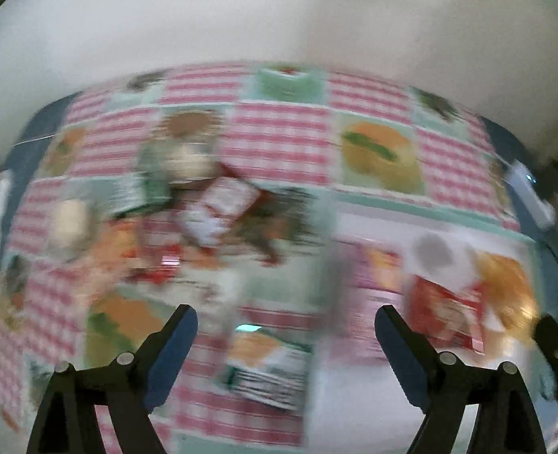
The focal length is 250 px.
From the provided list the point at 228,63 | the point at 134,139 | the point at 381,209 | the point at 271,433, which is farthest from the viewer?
the point at 228,63

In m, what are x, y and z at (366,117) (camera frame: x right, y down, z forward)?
(0.115, -0.148, 0.292)

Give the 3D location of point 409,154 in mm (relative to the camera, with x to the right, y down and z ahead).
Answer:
(165, -94, 272)

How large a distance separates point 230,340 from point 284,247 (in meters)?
0.096

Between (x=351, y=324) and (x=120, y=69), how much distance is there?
1.914 feet

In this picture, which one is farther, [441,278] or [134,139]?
[134,139]

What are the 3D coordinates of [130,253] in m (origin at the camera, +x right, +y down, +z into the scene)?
(-0.127, 0.021, 0.182)

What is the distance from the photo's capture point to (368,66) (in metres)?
0.330

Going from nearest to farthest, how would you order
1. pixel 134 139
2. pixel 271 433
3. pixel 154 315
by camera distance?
1. pixel 271 433
2. pixel 154 315
3. pixel 134 139

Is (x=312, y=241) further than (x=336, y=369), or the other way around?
(x=312, y=241)

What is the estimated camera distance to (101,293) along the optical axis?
184 millimetres

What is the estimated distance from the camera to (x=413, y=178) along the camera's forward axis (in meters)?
0.258

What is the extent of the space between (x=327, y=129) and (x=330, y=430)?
316 millimetres

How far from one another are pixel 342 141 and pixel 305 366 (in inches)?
9.48

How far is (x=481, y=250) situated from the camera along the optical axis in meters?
0.217

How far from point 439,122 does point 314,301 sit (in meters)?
0.329

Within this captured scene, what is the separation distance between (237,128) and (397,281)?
244 millimetres

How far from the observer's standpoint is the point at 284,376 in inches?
6.00

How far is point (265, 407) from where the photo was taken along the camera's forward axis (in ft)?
0.531

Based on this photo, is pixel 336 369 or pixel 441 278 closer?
pixel 336 369

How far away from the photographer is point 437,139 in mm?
287

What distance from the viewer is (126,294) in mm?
200

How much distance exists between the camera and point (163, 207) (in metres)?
0.234
